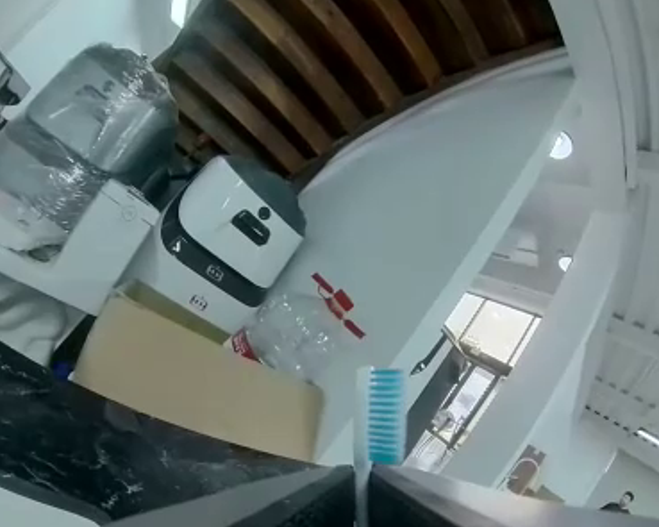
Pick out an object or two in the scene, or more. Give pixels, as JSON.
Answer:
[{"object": "toothbrush", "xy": [384, 409]}]

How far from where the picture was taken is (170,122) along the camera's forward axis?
104.2 centimetres

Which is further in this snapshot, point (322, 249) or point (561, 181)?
point (561, 181)

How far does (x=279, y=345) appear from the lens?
26.25 inches

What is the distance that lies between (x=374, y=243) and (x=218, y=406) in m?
0.79

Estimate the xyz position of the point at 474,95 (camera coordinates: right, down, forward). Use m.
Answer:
(0.836, -1.068, 1.455)

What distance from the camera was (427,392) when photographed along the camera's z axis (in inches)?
44.12

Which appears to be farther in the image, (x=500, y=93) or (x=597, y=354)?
(x=597, y=354)

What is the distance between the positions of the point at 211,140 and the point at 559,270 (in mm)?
6856

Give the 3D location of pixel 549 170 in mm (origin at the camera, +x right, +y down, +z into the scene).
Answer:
(3918, -1929, 4101)

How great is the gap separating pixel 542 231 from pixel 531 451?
4.85 metres

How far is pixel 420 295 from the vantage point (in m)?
0.72

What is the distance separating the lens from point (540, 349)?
1.06 metres

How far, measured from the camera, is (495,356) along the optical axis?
5688 mm

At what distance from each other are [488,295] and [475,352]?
5.374ft

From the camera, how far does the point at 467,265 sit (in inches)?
27.86

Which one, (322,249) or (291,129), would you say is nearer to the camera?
(322,249)

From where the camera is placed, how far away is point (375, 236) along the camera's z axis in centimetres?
107.4
